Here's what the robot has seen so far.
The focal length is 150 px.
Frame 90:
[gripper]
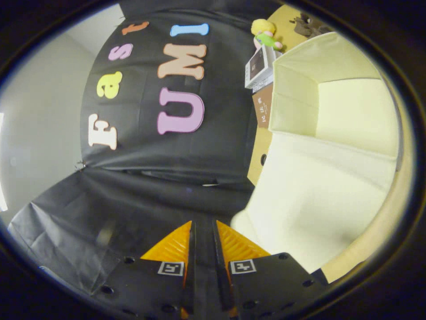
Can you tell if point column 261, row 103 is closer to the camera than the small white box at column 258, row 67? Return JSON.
{"answer": false}
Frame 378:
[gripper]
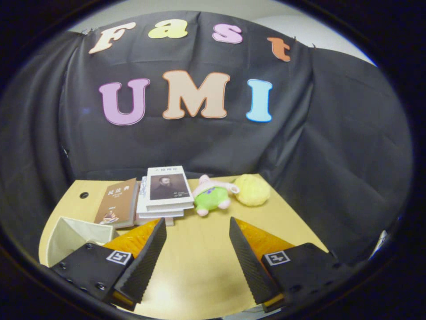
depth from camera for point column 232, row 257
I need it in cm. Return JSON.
{"answer_cm": 35.8}
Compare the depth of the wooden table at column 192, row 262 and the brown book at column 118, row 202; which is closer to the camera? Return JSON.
{"answer": "wooden table"}
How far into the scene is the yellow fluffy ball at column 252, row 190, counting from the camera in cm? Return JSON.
{"answer_cm": 59.7}
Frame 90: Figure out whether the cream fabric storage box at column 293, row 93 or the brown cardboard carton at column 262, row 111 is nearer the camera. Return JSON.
{"answer": "cream fabric storage box"}
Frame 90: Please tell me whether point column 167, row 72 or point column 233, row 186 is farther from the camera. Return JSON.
{"answer": "point column 233, row 186"}
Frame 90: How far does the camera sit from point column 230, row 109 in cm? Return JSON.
{"answer_cm": 85.5}
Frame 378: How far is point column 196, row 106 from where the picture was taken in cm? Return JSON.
{"answer_cm": 72.7}
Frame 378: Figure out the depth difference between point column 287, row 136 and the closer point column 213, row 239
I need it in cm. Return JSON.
{"answer_cm": 47.9}
